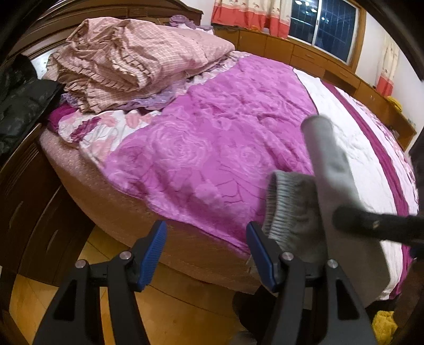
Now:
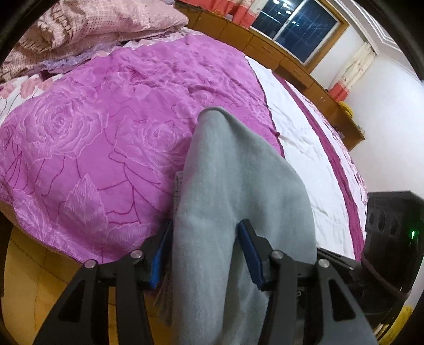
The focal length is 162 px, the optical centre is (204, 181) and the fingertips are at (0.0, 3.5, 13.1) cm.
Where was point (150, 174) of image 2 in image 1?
[246, 177]
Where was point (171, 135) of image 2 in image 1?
[254, 154]
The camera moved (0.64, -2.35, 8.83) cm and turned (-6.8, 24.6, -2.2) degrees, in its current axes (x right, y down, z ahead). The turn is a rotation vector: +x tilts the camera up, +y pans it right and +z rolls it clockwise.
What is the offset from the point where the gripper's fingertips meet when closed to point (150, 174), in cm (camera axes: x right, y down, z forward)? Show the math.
Same point in image 1: (246, 177)
Lens distortion: too large to triangulate
Depth by eye ≈ 11.9 cm
Right of the camera ≈ -4.2 cm
Down from the camera ≈ -0.5 cm
From the fingertips = (right, down, depth) - fingertips = (-4.2, -0.5, 11.9) - (0.0, 3.5, 13.1) = (-4.2, -4.0, -1.2) cm
Between the fingers? no
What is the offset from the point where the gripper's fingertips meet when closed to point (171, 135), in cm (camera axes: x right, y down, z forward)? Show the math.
Same point in image 1: (254, 154)
Lens distortion: too large to triangulate
Depth by eye ≈ 16.8 cm
Right of the camera ≈ -3.5 cm
Down from the camera ≈ -4.9 cm
From the fingertips = (right, down, depth) - fingertips = (-3.5, -4.9, 16.8) - (0.0, 3.5, 13.1) = (-3.5, -8.4, 3.7) cm
Between the fingers? no
